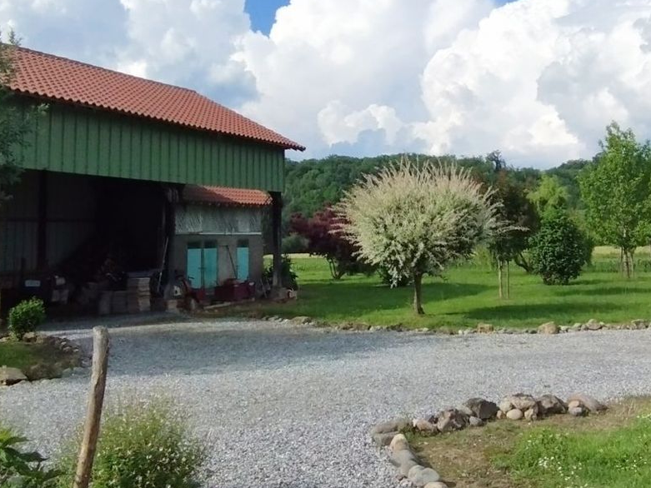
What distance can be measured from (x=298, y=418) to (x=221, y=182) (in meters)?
14.1

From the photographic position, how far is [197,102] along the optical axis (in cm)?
2467

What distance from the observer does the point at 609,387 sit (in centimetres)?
1030

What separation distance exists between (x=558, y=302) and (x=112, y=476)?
18.1m

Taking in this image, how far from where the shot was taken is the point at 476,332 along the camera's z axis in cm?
1619

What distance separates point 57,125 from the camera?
17.3 meters

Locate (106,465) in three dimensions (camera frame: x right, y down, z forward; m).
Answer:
(-1.36, 1.35, 5.37)

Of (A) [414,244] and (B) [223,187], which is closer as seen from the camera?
(A) [414,244]

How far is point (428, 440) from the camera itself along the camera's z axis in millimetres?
7694

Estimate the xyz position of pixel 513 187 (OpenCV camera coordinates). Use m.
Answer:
(6.78, -2.10, 30.16)

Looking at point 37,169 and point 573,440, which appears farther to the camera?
point 37,169

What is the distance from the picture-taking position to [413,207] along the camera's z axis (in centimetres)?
1775

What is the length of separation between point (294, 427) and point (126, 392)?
2.54 meters

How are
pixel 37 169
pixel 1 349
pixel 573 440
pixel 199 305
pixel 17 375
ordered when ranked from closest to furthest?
pixel 573 440 < pixel 17 375 < pixel 1 349 < pixel 37 169 < pixel 199 305

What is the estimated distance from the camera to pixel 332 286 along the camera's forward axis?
30.5 metres

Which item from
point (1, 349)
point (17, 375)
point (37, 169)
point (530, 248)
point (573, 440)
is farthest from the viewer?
point (530, 248)

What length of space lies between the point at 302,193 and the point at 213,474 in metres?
52.5

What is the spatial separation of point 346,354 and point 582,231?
2087cm

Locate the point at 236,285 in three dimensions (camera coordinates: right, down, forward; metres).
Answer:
(-2.48, 1.07, 23.46)

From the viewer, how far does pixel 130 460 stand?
5366mm

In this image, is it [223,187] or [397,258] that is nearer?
[397,258]

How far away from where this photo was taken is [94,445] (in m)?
4.73

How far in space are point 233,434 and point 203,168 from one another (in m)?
14.2
